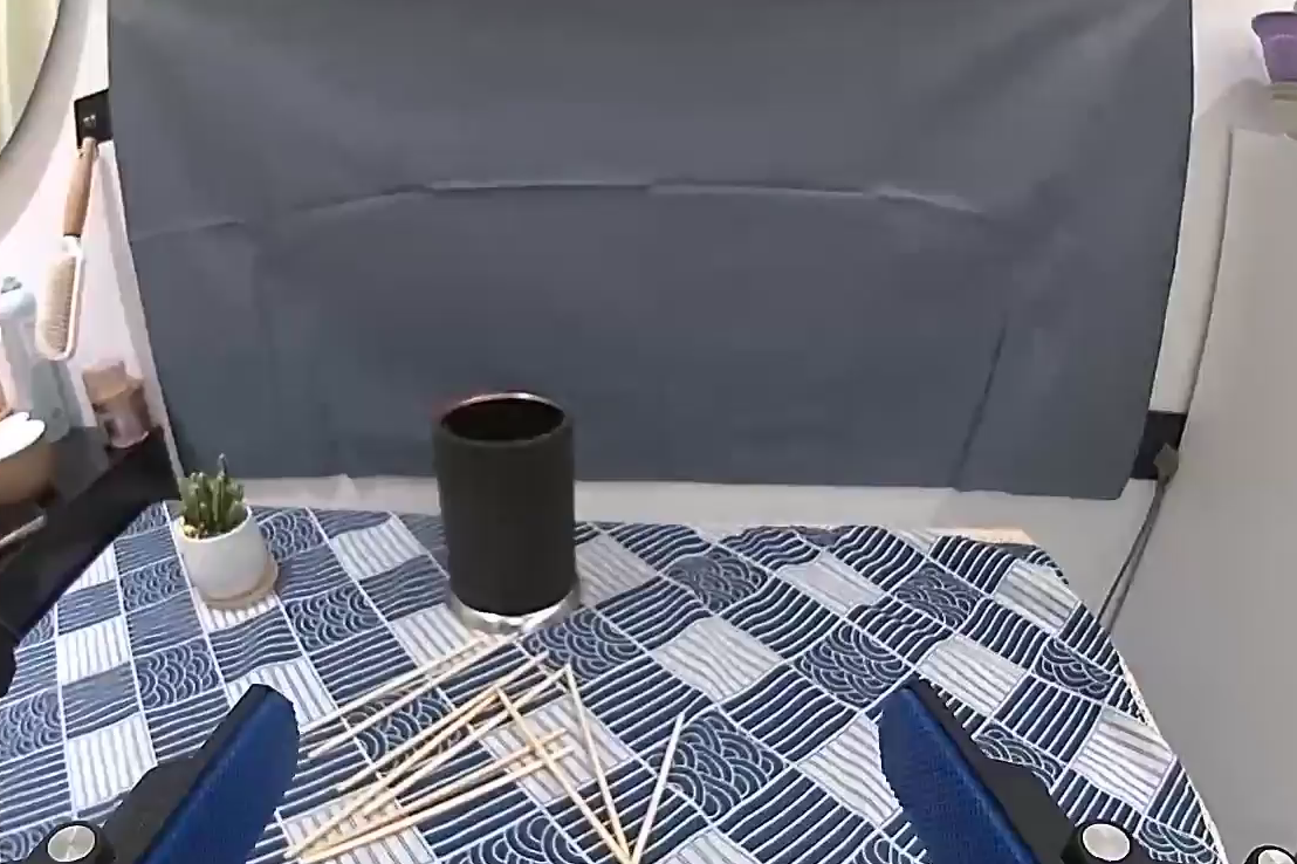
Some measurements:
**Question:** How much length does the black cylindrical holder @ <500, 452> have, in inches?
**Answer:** Roughly 7.4 in.

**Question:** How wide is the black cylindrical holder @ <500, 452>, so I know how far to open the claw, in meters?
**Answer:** Roughly 0.101 m.

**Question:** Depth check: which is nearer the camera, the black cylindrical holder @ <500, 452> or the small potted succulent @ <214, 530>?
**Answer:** The black cylindrical holder.

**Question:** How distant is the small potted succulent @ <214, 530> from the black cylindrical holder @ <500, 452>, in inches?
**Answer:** Roughly 11.1 in.

